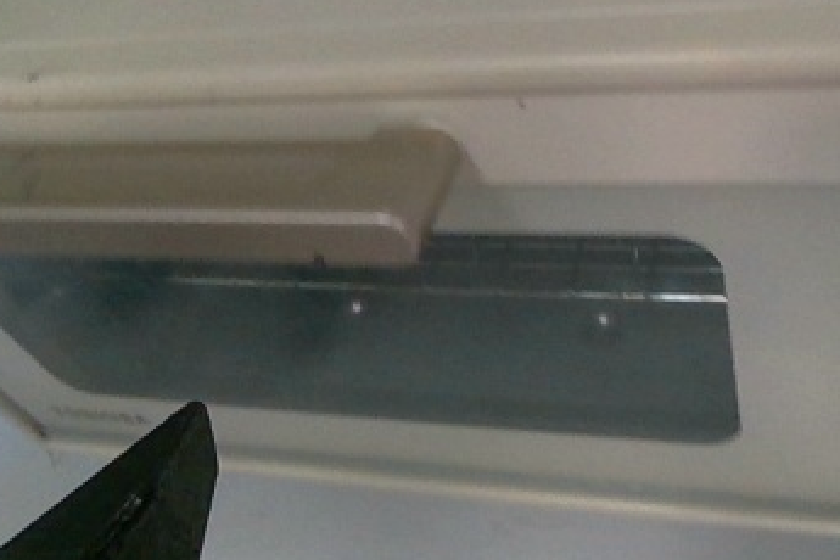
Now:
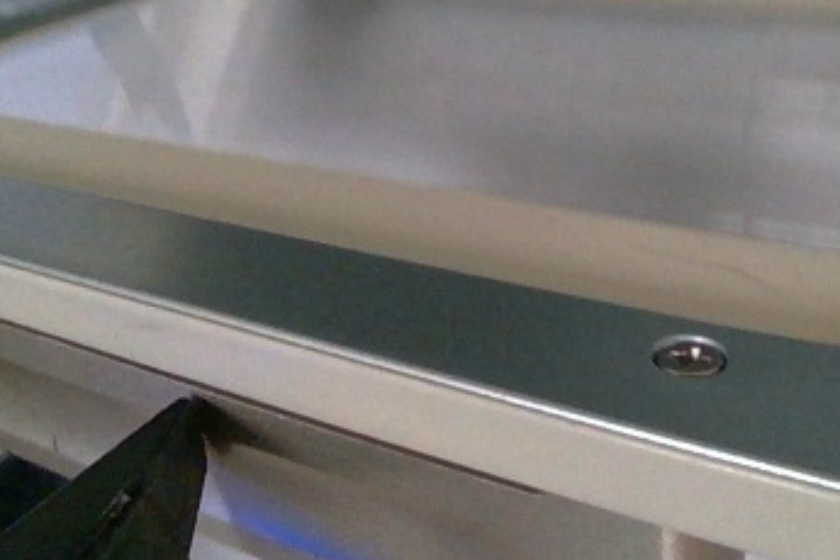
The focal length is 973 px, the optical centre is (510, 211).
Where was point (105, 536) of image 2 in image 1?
on the gripper
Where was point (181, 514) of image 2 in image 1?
on the gripper
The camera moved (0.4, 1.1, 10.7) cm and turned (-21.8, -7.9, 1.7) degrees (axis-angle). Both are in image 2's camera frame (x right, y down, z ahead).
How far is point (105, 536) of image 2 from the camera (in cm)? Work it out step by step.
In image 1: it moves with the camera, so can't triangulate
Depth by eye ≈ 7.9 cm
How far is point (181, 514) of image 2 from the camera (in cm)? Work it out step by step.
In image 1: it moves with the camera, so can't triangulate
Depth by eye ≈ 9.2 cm
